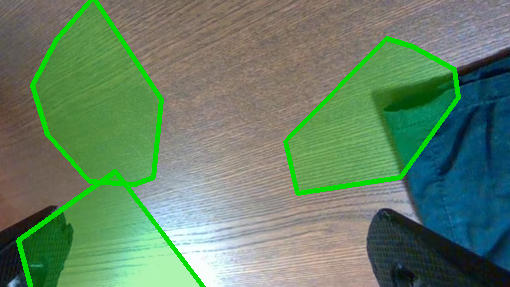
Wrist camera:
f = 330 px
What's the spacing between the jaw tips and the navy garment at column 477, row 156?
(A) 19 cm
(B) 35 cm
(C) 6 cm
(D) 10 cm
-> A
